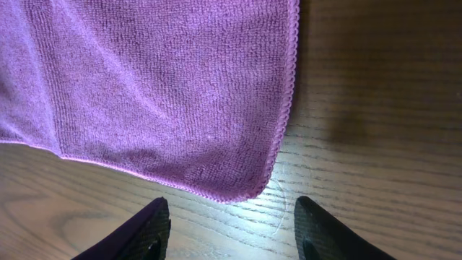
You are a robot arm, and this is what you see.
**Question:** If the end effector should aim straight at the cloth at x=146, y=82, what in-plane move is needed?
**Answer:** Left by 45 mm; up by 41 mm.

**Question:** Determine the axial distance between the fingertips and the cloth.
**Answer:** 55 mm.

